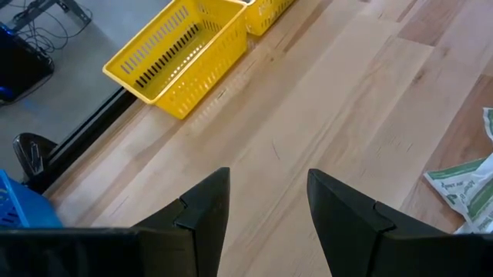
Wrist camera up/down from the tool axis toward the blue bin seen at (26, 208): Down.
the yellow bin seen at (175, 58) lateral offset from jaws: Left: 0.11 meters.
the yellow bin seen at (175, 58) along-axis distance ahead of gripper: 0.27 meters.
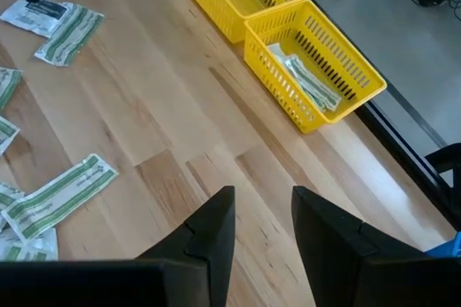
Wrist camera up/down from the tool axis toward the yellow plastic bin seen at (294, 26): Up.
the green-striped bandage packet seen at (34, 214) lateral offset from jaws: Left: 0.18 meters.
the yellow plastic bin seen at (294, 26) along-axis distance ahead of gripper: 0.32 meters.
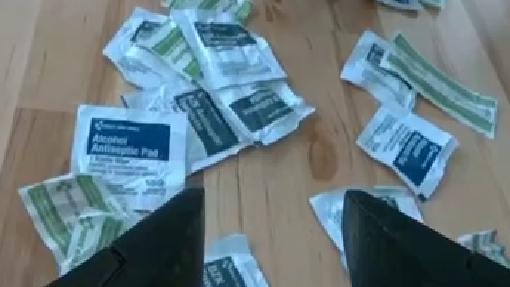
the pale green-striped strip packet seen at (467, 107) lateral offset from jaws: Right: 0.14 meters.
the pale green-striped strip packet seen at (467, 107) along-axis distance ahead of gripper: 0.20 meters.
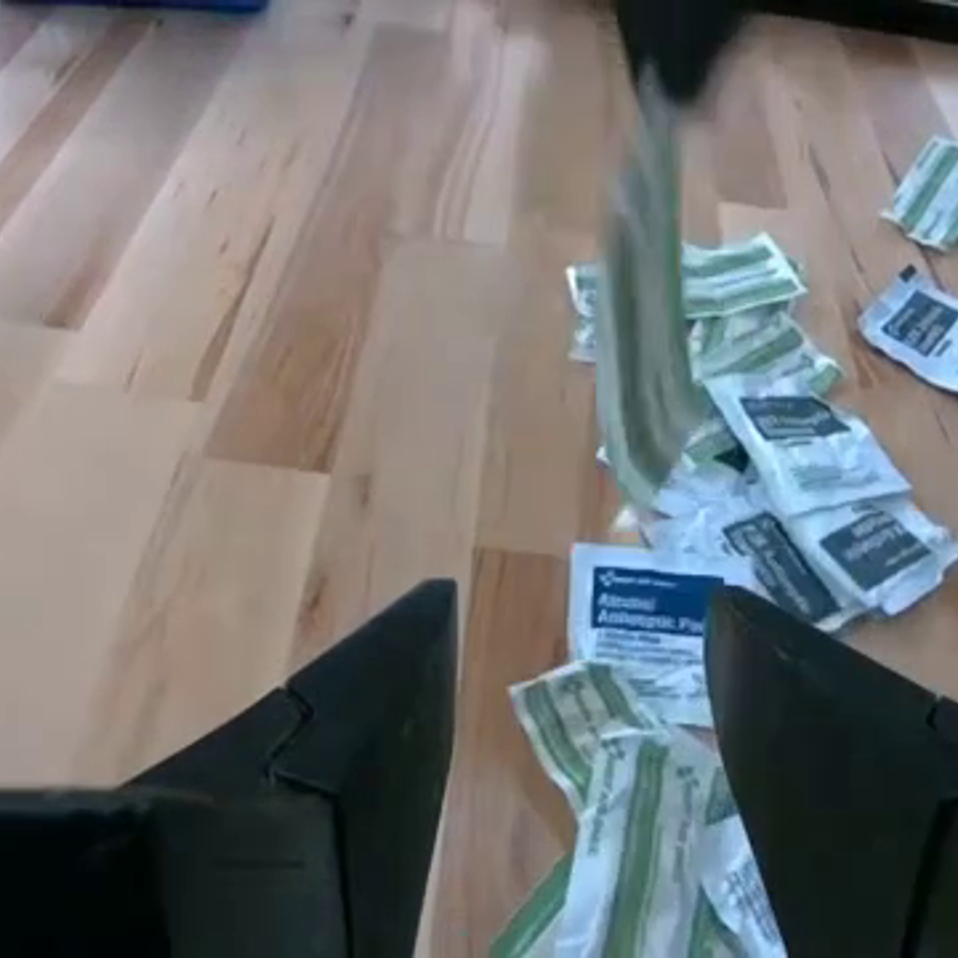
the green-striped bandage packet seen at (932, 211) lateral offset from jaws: Right: 0.18 meters.
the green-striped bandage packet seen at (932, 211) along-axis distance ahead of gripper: 0.31 meters.
